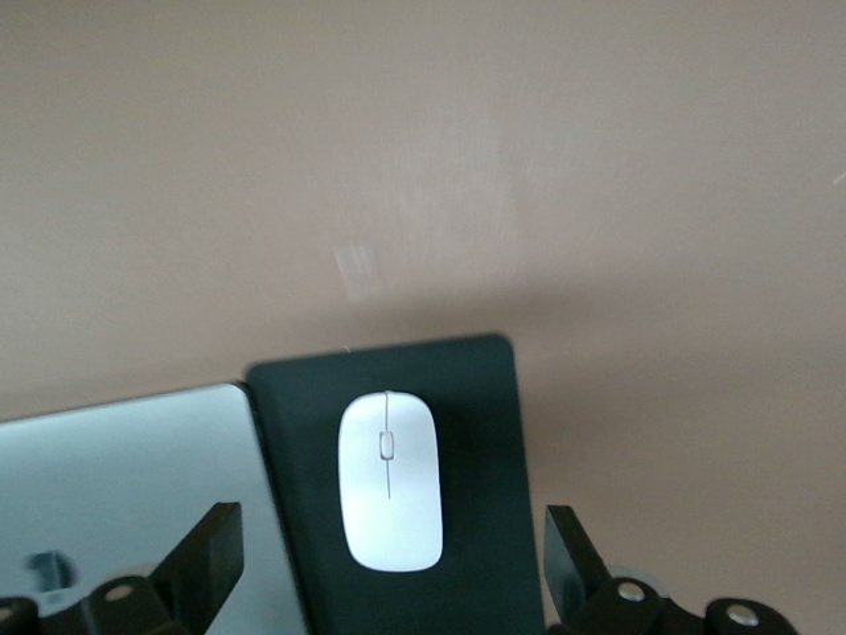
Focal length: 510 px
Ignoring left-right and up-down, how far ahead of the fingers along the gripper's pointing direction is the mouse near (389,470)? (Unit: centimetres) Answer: ~13.1 cm
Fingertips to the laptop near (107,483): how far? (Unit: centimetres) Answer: ~23.8 cm
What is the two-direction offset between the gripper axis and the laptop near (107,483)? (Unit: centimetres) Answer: Left: 18.5 cm / down: 4.8 cm
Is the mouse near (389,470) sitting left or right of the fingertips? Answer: Left
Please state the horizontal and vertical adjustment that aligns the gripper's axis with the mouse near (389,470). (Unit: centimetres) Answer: Left: 1.2 cm / down: 3.5 cm
